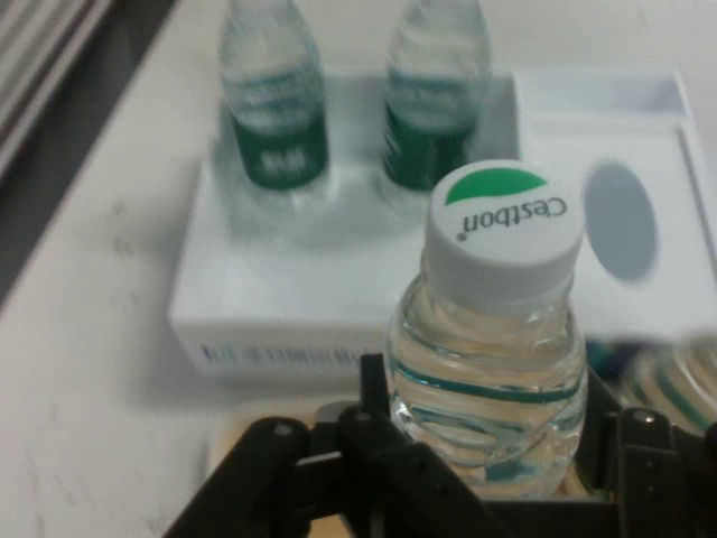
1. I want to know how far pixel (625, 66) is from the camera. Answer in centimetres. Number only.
55.3
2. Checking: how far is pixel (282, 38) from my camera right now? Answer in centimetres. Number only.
35.7
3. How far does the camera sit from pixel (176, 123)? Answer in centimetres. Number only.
54.3
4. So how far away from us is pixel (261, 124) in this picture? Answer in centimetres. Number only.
40.3
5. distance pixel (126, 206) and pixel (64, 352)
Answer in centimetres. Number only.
11.8
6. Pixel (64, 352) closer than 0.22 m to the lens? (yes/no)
no
